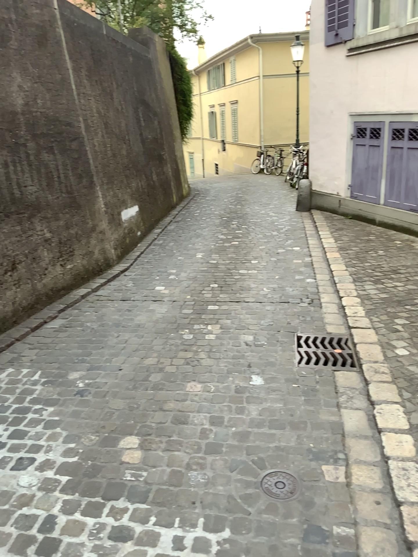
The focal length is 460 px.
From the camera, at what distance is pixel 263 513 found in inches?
71.5

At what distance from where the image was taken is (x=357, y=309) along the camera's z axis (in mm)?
3732

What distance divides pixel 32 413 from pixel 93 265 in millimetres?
2510

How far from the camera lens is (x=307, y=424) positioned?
2357mm

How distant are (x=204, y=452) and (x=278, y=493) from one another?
1.35ft

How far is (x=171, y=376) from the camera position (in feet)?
9.40

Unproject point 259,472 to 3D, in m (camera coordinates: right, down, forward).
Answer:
(0.22, 0.86, 2.04)

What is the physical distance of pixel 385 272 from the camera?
15.3 feet

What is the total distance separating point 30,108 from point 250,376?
296 centimetres

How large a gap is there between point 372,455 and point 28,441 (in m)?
1.65

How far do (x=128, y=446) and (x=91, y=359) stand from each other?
1016 mm

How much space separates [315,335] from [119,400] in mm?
1498

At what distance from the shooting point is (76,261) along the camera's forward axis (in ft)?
15.0

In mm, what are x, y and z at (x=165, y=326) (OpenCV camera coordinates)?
(-347, 387, 3615)

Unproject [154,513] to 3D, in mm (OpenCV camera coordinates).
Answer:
(-218, 934, 1826)

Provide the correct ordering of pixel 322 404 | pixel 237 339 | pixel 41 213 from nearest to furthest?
pixel 322 404 < pixel 237 339 < pixel 41 213

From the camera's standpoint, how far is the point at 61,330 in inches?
142

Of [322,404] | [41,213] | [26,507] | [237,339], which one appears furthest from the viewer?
[41,213]

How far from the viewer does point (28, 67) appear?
4.00 m

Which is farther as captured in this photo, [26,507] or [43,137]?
[43,137]

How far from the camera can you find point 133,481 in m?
2.00

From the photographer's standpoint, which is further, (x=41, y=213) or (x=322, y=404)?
(x=41, y=213)

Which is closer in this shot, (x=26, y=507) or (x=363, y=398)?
(x=26, y=507)
